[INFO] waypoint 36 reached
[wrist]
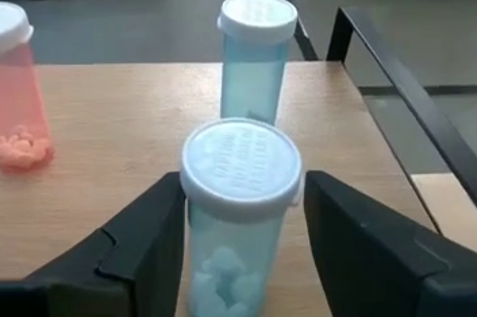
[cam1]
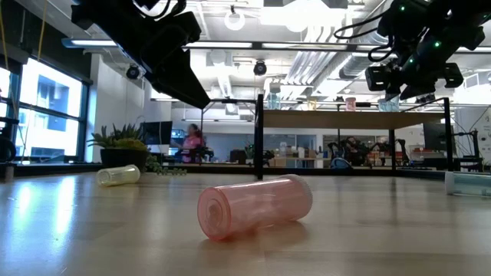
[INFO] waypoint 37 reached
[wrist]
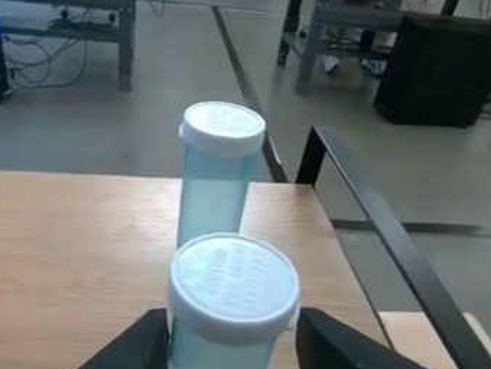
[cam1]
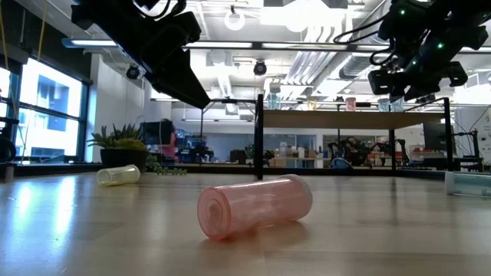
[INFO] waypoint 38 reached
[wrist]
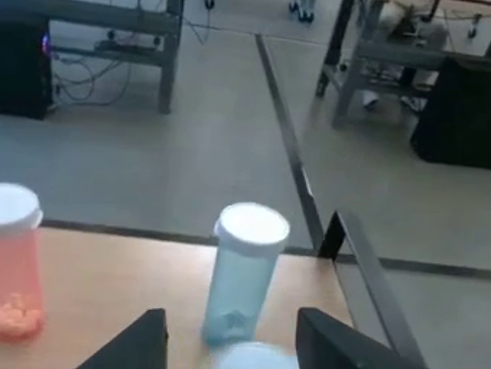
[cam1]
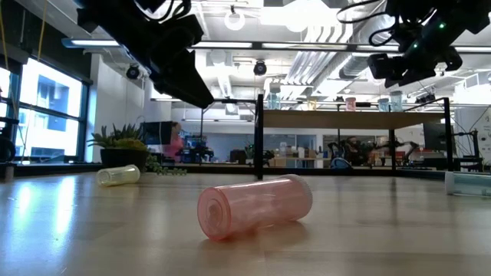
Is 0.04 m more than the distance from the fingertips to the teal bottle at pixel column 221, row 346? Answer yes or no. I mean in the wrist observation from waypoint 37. yes
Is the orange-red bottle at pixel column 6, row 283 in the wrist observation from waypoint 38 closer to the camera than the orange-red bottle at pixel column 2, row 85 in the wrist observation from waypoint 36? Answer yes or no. no
